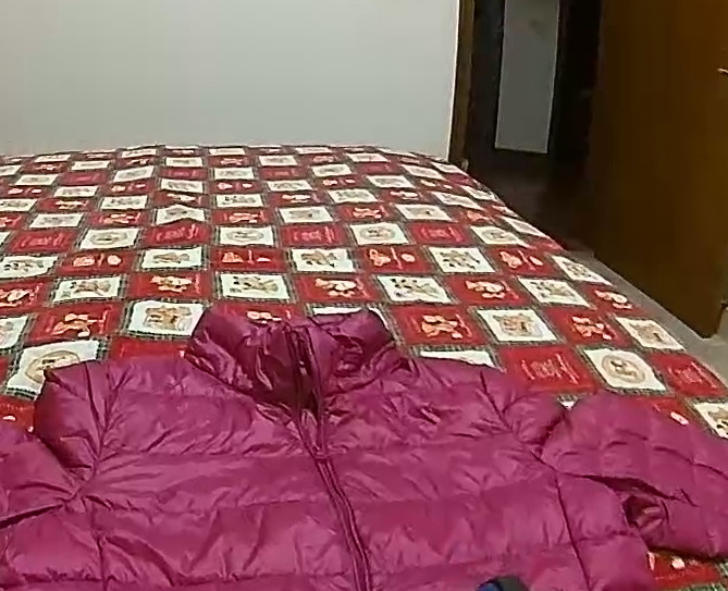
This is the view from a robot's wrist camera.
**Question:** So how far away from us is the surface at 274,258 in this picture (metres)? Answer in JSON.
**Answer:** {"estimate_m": 0.88}

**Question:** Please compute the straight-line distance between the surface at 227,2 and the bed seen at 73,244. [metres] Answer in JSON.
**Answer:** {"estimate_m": 1.56}

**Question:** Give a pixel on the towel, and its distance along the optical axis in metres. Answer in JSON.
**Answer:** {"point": null, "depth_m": null}

